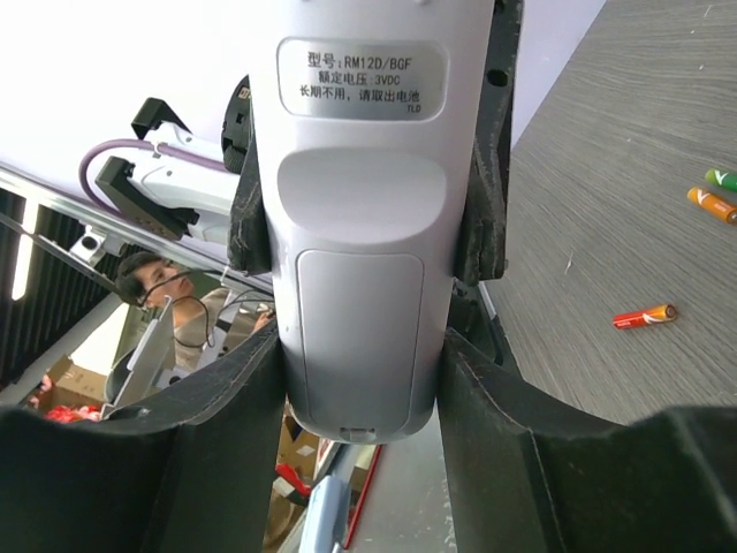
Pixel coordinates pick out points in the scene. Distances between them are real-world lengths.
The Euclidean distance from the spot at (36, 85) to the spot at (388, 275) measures 86 cm.
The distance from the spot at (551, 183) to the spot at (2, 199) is 267 cm.
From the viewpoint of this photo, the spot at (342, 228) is 10 cm away.
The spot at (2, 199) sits 222 cm from the camera.
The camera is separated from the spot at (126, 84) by 70 cm.
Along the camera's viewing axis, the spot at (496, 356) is 45 cm out.
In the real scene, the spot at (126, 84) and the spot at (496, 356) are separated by 68 cm, point to point.
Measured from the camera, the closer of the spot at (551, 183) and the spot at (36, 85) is the spot at (551, 183).
